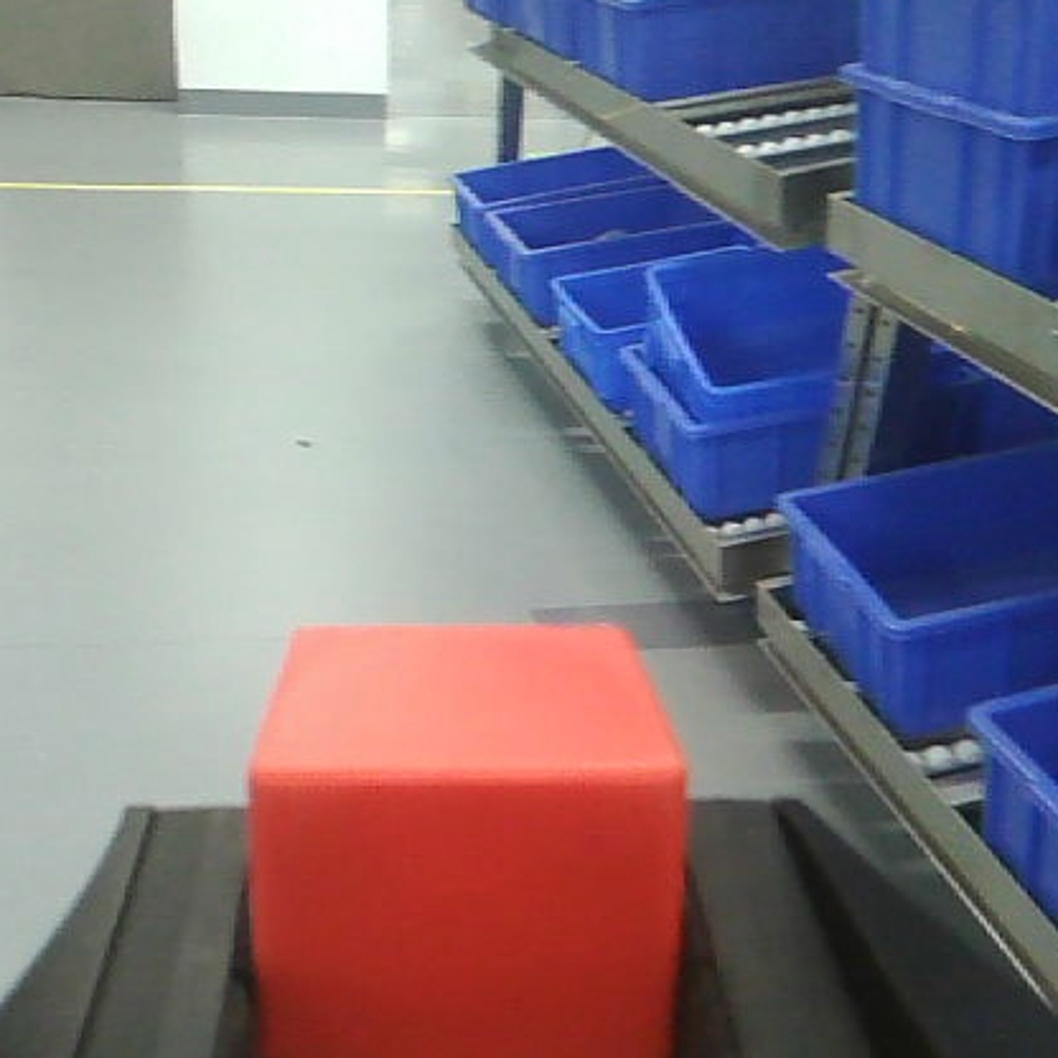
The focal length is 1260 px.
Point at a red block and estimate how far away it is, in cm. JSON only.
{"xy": [471, 817], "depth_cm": 9.3}
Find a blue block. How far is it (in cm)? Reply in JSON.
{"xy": [1013, 194], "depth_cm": 118.5}
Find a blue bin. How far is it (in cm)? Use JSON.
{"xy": [962, 583], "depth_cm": 167.1}
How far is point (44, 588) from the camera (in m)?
2.02
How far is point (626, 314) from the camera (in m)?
2.44
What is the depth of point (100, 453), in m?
2.47
